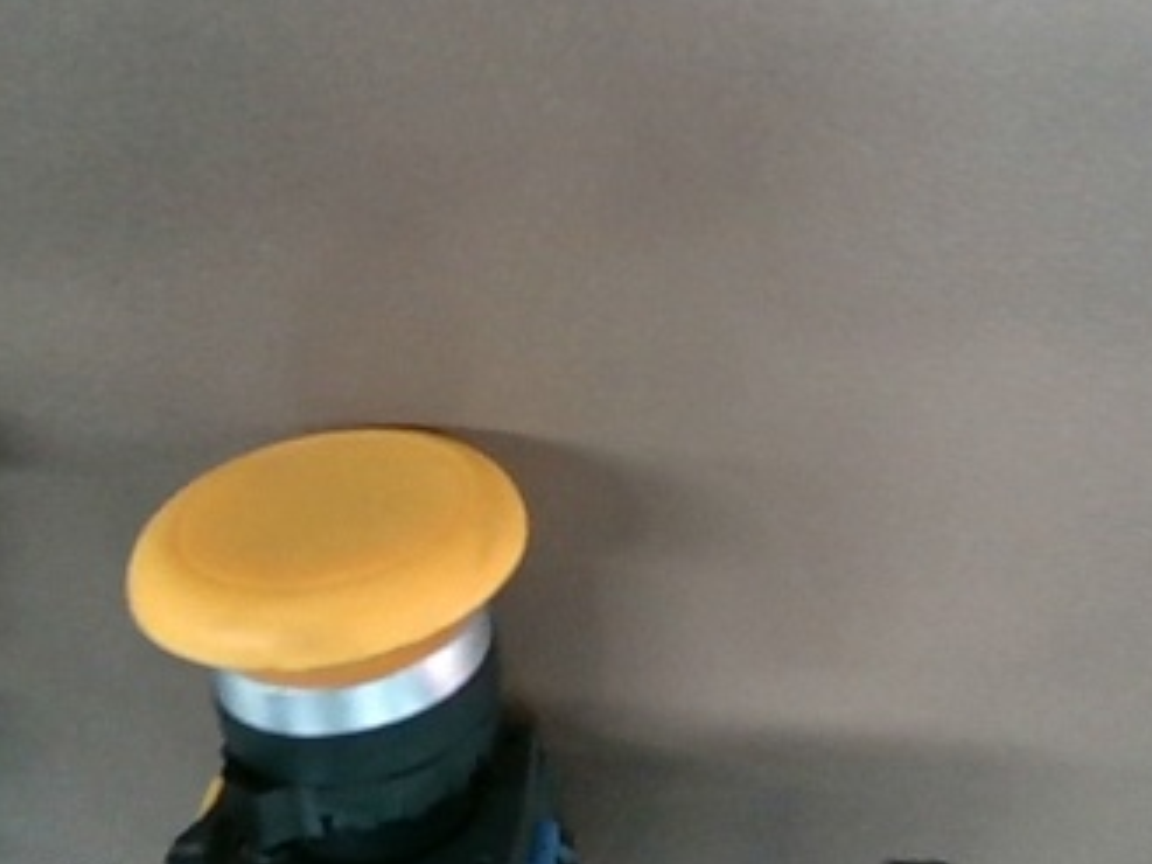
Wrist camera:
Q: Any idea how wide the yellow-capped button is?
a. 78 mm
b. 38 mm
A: b
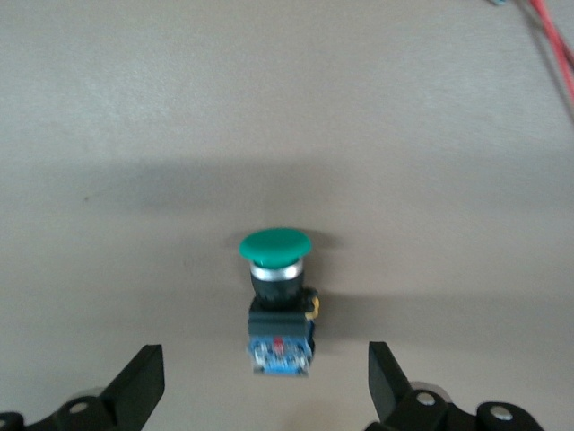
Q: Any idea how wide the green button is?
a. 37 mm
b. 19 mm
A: a
